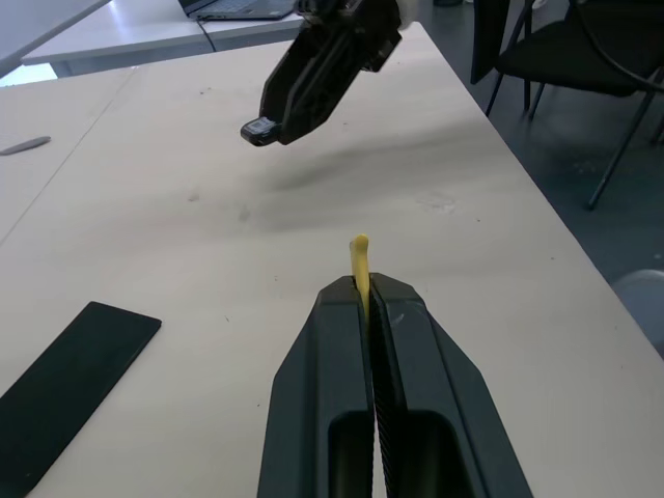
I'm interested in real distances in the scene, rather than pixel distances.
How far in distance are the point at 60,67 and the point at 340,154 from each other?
2.833 ft

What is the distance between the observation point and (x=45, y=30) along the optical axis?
3.251 ft

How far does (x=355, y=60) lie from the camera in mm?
249

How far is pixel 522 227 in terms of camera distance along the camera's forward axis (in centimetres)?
24.9

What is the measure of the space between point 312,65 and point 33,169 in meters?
0.318

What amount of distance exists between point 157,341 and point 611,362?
0.733 ft

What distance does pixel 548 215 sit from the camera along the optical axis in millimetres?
255

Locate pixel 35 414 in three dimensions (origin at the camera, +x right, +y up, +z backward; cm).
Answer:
(-14.0, -7.9, -19.5)

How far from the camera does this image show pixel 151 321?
0.753 feet

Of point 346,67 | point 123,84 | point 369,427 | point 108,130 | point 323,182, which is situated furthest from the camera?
point 123,84

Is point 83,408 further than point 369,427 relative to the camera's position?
Yes

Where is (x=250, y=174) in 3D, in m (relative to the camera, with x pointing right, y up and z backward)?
(-0.063, 0.061, -0.331)

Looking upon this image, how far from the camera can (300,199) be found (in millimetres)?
297

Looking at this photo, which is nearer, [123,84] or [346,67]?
[346,67]

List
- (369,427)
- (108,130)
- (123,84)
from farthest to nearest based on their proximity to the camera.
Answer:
(123,84), (108,130), (369,427)

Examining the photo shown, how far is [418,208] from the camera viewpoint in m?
0.274

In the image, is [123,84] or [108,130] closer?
[108,130]

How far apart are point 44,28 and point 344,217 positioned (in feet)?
3.699

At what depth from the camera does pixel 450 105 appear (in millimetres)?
375

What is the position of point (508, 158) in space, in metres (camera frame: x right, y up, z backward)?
(0.135, 0.069, -0.305)

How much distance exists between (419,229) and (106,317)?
0.635ft

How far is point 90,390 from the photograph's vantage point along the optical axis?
0.202 metres

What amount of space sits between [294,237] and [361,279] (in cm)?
18.2
